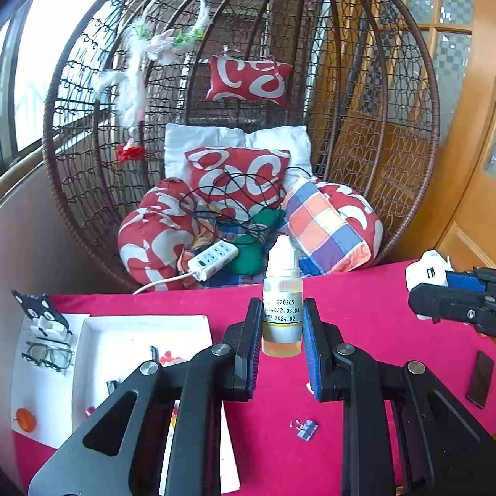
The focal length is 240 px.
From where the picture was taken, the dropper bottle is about 4 inches away.
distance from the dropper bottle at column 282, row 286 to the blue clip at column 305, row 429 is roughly 13 inches
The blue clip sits 11 inches from the camera.
